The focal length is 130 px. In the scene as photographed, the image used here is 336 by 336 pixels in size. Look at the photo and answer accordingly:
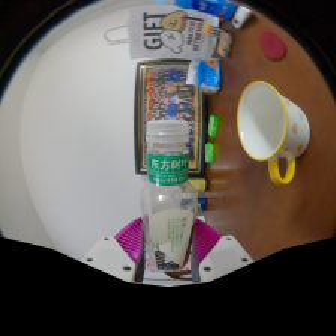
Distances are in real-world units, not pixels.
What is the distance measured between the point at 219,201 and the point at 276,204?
0.912 ft

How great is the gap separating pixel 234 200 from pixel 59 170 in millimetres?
1051

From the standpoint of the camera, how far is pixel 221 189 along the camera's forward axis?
0.43 meters

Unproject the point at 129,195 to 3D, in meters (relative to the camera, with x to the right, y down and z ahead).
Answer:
(-0.231, 0.168, 0.739)

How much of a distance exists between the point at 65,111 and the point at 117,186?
0.64 m

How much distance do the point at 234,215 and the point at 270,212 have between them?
15.2cm

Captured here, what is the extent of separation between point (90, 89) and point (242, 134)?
0.84m

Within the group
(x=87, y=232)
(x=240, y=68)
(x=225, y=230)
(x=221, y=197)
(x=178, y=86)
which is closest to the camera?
(x=240, y=68)

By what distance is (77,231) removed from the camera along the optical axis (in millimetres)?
818

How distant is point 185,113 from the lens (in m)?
0.56

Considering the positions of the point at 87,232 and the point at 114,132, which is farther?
the point at 87,232

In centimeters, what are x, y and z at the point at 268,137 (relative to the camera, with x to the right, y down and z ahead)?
(14.7, -4.4, 14.5)

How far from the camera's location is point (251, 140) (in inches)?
5.98

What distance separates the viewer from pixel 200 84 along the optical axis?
14.92 inches

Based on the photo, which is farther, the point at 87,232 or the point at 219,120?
the point at 87,232

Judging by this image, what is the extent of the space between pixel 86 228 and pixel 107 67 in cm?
117.6

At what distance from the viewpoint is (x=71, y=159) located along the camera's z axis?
2.234 ft

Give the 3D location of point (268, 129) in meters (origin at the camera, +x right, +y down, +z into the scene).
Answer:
(0.150, -0.056, 0.146)

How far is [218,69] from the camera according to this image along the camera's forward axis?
13.39 inches

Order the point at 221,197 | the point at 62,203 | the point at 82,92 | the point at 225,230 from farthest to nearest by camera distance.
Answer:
the point at 62,203 > the point at 82,92 > the point at 221,197 > the point at 225,230

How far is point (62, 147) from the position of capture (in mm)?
660

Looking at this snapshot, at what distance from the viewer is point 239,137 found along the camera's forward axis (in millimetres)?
308
